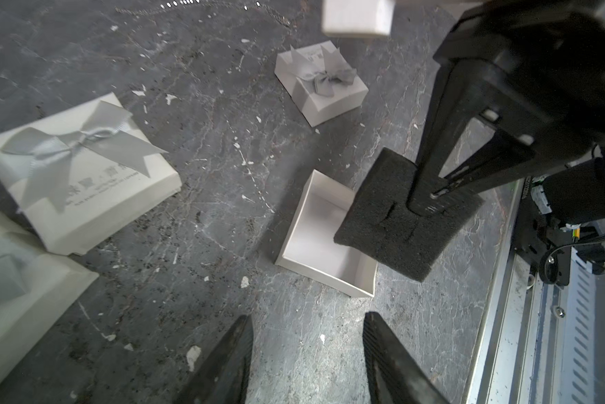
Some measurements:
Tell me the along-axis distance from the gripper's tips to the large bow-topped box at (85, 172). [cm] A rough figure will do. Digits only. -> 7
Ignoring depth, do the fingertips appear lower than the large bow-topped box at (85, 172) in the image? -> yes
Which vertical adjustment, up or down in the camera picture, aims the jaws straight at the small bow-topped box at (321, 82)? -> up
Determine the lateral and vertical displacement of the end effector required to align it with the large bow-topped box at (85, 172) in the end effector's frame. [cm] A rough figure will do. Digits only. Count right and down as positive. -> [-13, -4]
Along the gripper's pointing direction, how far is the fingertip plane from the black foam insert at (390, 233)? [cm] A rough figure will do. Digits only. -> 6
